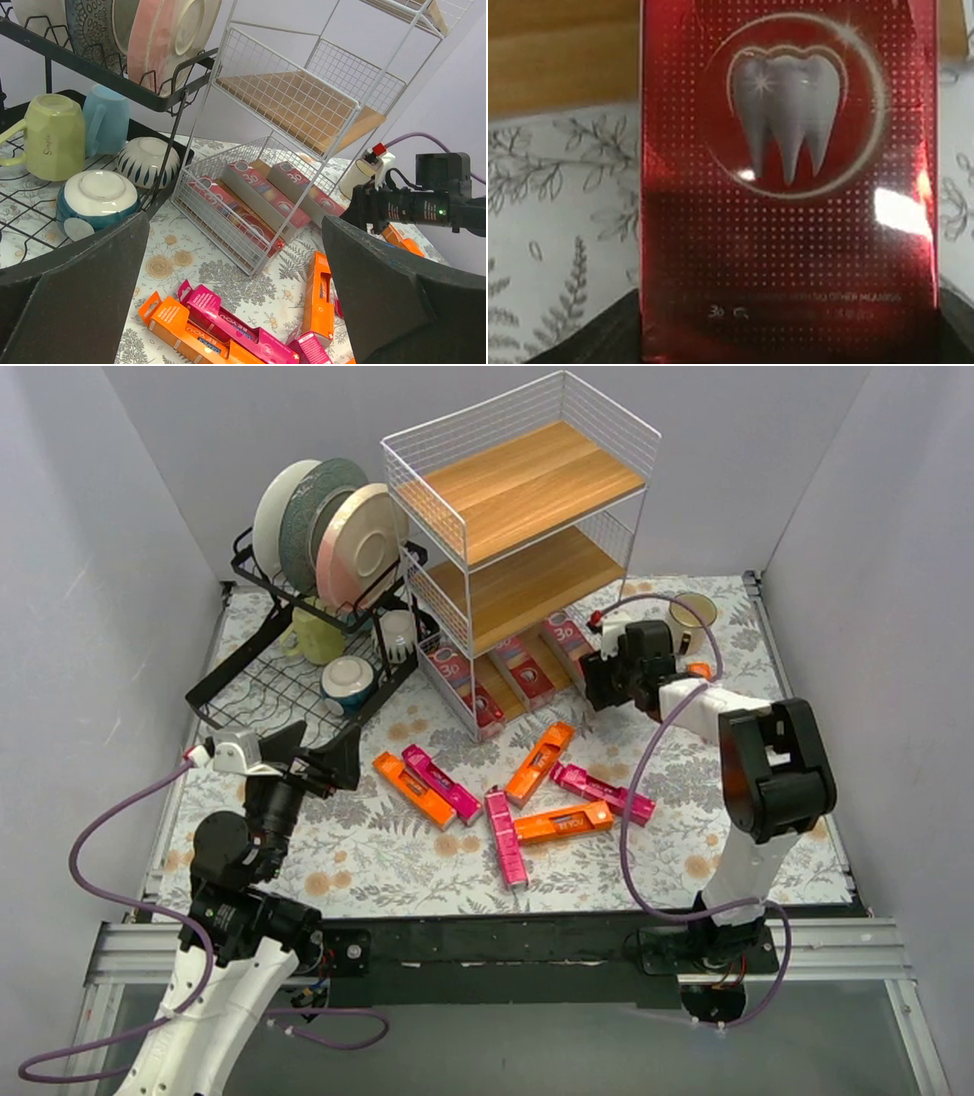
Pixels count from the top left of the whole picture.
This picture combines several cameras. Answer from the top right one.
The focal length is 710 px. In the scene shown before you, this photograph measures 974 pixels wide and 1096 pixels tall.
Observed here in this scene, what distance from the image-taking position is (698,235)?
0.129m

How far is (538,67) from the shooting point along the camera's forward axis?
176 mm

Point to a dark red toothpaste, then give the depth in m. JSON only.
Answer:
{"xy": [790, 99], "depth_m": 0.129}

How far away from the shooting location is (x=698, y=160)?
13.0 centimetres

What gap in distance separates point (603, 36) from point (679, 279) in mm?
74

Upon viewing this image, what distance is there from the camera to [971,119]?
18.5cm

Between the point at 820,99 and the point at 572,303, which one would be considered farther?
the point at 572,303

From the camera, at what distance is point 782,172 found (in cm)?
12.9

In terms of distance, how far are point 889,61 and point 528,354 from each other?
0.121 metres

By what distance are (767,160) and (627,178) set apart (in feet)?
0.222

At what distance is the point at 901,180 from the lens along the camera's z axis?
0.417 ft

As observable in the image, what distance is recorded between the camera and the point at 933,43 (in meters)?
0.128

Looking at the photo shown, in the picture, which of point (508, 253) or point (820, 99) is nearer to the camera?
point (820, 99)

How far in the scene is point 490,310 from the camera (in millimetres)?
188

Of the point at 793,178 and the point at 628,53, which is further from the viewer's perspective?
the point at 628,53

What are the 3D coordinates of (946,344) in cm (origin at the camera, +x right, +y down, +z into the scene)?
(3.7, 2.8, 11.7)

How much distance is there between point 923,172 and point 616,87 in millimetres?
82

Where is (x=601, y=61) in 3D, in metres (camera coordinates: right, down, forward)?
(-0.031, -0.029, 0.176)
